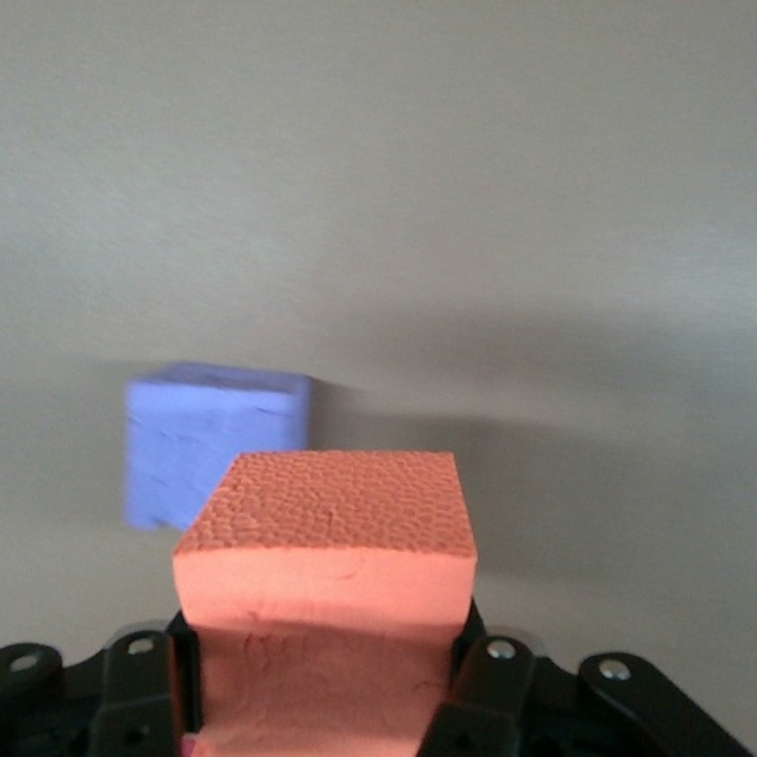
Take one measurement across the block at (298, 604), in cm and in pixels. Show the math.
Physical size ≈ 5.6 cm
Endpoints: (182, 604), (469, 604)
Size in the image = 469 − 182 = 287 px
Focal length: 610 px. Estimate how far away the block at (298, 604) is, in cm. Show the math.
Distance from the camera = focal length × physical size ÷ size in the image = 610 × 5.6 ÷ 287 = 11.9 cm
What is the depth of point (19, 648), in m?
0.109
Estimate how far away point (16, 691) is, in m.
0.099
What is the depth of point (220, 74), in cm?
26.4
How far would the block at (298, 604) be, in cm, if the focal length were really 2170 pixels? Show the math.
Distance from the camera = focal length × physical size ÷ size in the image = 2170 × 5.6 ÷ 287 = 42.3 cm
